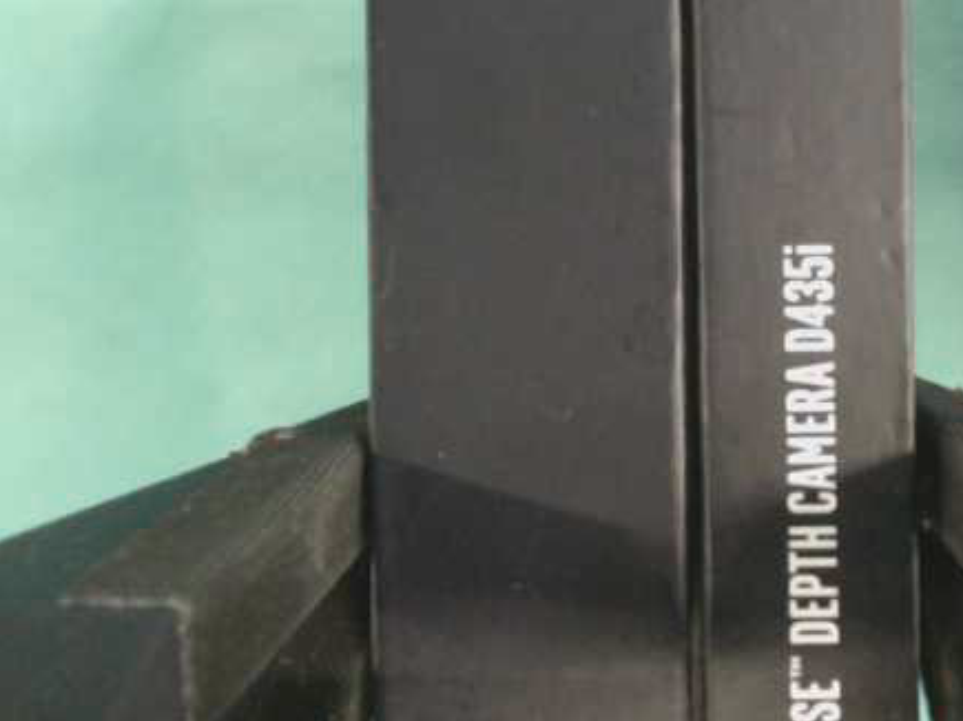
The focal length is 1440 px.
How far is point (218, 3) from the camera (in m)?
0.289
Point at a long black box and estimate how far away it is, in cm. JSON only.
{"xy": [543, 372], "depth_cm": 12.7}
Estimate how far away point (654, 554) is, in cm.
13.1
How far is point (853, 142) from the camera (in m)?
0.124
